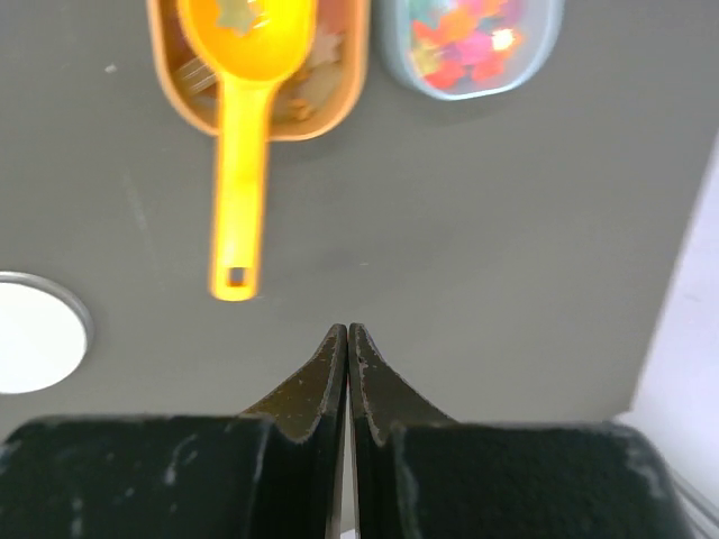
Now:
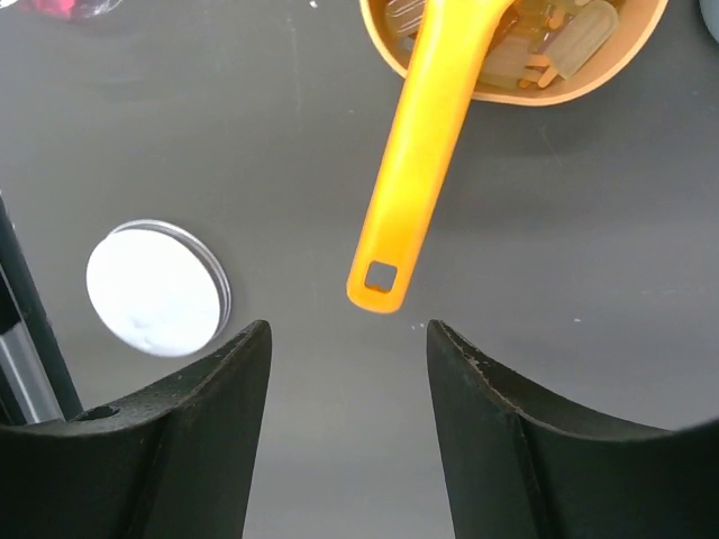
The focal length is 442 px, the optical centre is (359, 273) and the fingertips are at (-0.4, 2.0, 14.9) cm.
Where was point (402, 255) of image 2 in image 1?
[249, 257]
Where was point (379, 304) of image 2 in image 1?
[240, 295]
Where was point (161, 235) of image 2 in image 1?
[3, 283]
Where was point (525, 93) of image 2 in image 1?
[296, 130]
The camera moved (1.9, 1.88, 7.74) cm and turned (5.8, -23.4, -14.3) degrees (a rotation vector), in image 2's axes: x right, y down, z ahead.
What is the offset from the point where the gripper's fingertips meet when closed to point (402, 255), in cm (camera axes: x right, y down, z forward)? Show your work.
In image 1: (249, 257)
Lens distortion: small
Without the rotation = (249, 257) rotated by (-5.8, 23.4, 14.3) degrees = (432, 298)
Shift in y = 298 - 255 = 43 px
Pixels from centre = 298 - 273 = 25 px
Depth = (focal length · move down - pixels from centre · move ahead) / shift = (442 · 1.88 - 25 · 7.74) / 43 = (830.96 - 193.5) / 43 = 637.46 / 43 = 14.8 cm
Right of the camera = (x - centre x) · depth / focal length = (402 - 359) · 14.8 / 442 = 1.4 cm
Down from the camera = (y - centre y) · depth / focal length = (255 - 273) · 14.8 / 442 = -0.6 cm
From the fingertips = (right, down, depth) - fingertips = (1.4, -0.6, 14.8) - (-0.4, 2.0, 14.9) = (1.8, -2.6, -0.1) cm
Would the fingertips close on that exact spot? no
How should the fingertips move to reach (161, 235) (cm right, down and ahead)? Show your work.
In image 1: (3, 283)
Lens distortion: small
Without the rotation = (3, 283) rotated by (-5.8, 23.4, 14.3) degrees = (237, 270)
Shift in x = 237 - 161 = 76 px
Pixels from centre = 237 - 359 = -122 px
Depth = (focal length · move right - pixels from centre · move ahead) / shift = (442 · 1.9 - (-122) · 7.74) / 76 = (839.8 - (-944.28)) / 76 = 1784.08 / 76 = 23.5 cm
Right of the camera = (x - centre x) · depth / focal length = (161 - 359) · 23.5 / 442 = -10.5 cm
Down from the camera = (y - centre y) · depth / focal length = (235 - 273) · 23.5 / 442 = -2.0 cm
From the fingertips = (right, down, depth) - fingertips = (-10.5, -2.0, 23.5) - (-0.4, 2.0, 14.9) = (-10.1, -4.0, 8.6) cm
Would the fingertips close on that exact spot? no
